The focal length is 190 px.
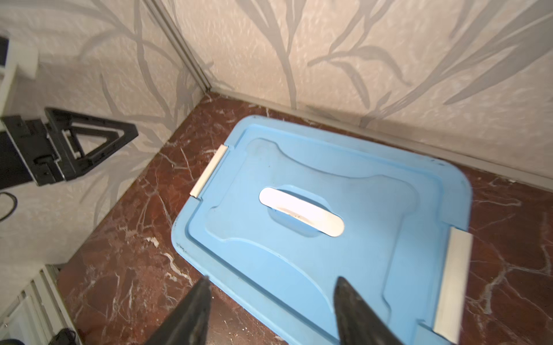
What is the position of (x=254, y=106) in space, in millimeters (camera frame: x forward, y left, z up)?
(627, 46, 203)

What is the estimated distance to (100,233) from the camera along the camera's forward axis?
1.856ft

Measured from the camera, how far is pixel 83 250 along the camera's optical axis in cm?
55.3

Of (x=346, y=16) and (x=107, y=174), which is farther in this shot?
(x=107, y=174)

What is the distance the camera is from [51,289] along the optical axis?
0.524 m

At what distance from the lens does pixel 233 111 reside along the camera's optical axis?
0.643 m

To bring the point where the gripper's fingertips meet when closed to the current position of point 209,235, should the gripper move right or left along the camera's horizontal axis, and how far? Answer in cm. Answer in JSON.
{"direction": "left", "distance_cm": 8.1}

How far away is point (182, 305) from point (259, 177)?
0.220 m

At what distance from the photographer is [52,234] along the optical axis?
55.7 centimetres

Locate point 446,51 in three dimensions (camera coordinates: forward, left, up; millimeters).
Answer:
(302, -276, 178)

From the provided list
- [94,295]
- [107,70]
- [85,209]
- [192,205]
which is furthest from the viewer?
[85,209]

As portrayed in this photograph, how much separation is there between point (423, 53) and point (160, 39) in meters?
0.687

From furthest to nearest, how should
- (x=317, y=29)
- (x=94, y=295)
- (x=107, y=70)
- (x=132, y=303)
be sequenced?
(x=107, y=70) → (x=94, y=295) → (x=132, y=303) → (x=317, y=29)

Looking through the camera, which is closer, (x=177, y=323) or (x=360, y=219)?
(x=177, y=323)

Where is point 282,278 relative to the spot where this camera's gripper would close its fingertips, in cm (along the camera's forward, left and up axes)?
(13.0, -1.6, -6.3)

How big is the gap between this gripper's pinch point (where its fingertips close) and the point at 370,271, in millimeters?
159

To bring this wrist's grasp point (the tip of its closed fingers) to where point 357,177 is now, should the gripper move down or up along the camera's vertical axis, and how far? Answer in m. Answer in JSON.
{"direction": "up", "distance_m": 0.045}

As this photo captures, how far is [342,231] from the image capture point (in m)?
0.225

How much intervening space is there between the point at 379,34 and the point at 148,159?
2.453 ft

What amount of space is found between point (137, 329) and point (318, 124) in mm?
618

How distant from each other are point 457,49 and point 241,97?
0.551 metres

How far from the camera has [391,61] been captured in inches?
13.94

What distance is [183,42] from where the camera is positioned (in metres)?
0.636

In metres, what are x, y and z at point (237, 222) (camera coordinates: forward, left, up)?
(0.267, 0.043, -0.063)

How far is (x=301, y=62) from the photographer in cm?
45.9

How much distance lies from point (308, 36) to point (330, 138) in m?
0.248
